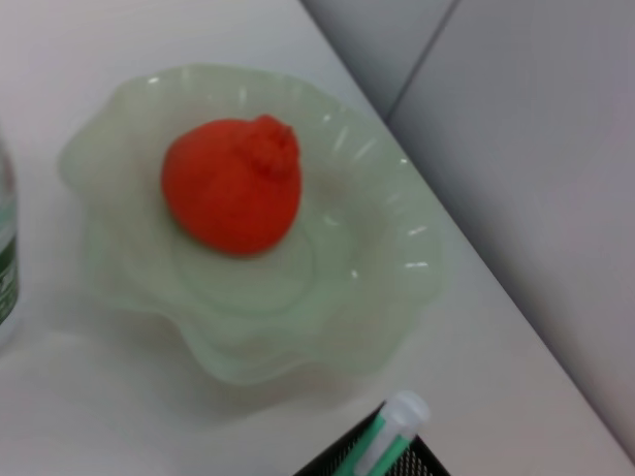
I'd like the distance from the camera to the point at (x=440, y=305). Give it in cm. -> 41.8 cm
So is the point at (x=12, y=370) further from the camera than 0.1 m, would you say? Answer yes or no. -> Yes
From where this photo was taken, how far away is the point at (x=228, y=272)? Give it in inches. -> 14.4 in
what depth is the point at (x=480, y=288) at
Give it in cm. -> 43.9 cm
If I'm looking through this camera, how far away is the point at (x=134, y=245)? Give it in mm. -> 351 mm
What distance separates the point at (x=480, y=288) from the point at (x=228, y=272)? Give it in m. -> 0.183 m
